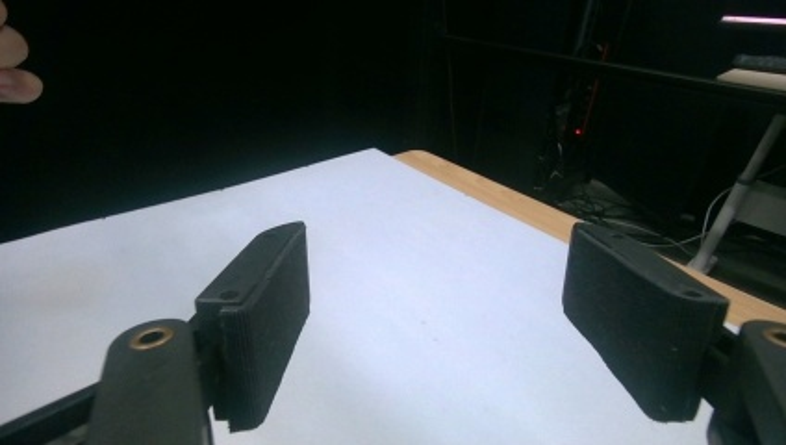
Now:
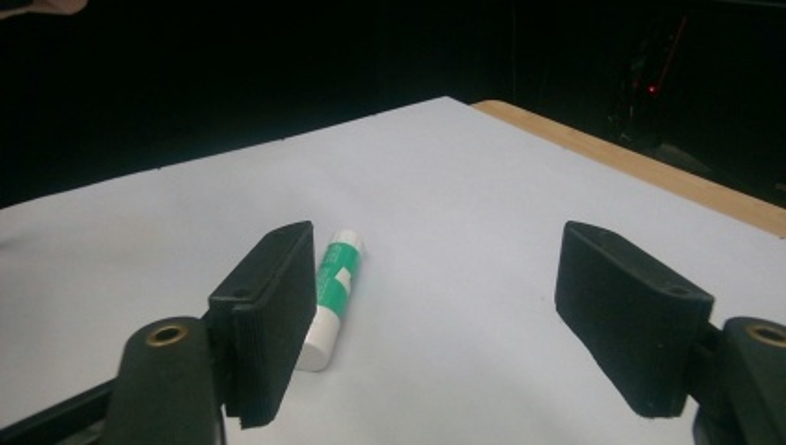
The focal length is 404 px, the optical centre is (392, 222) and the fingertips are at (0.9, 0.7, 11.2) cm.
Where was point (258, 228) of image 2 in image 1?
[197, 273]
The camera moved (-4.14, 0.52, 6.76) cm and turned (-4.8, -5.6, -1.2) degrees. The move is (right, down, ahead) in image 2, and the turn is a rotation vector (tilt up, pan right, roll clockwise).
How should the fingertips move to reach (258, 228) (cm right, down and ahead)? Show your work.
In image 1: (197, 273)
Lens distortion: small, but the shift is too small to rely on once the turn is undone
Depth ≈ 32.0 cm
Right of the camera = (x − centre x) × depth ÷ focal length = (258 − 392) × 32.0 ÷ 404 = -10.6 cm
Down from the camera = (y − centre y) × depth ÷ focal length = (228 − 222) × 32.0 ÷ 404 = 0.5 cm
From the fingertips = (right, down, depth) − fingertips = (-10.6, 0.5, 32.0) − (0.9, 0.7, 11.2) = (-11.5, -0.2, 20.8) cm
Between the fingers? no
